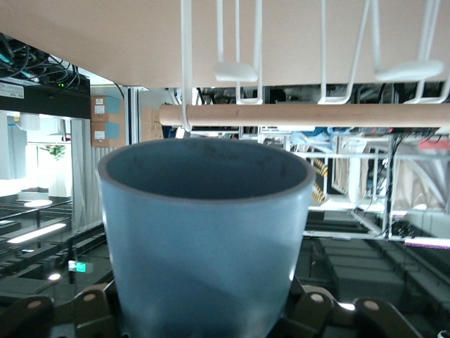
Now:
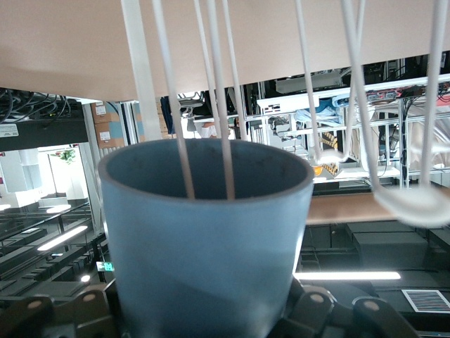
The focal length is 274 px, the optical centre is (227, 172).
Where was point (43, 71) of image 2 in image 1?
[68, 27]
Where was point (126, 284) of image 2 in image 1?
on the gripper
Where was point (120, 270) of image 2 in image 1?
on the gripper
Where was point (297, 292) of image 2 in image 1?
on the gripper
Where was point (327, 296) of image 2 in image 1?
on the gripper
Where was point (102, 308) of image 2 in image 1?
on the gripper
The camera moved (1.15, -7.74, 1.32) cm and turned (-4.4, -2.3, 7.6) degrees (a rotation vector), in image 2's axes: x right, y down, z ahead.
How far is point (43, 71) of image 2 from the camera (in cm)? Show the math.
Same point in image 1: (68, 27)
Lens distortion: small
With the camera's turn undone = (68, 27) rotated by (4.4, 2.3, -7.6) degrees = (57, 25)
Disparity in y = 25 − 71 = -46 px
Pixels from centre = 25 − 172 = -147 px
Depth = (focal length × move down − pixels from centre × move ahead) / disparity = (274 × (-7.74) − (-147) × 1.32) / (-46) = (-2120.76 − (-194.04)) / (-46) = -1926.72 / (-46) = 41.9 cm
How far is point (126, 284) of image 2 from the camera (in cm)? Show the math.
Same point in image 1: it moves with the camera, so can't triangulate
Depth by eye ≈ 10.1 cm
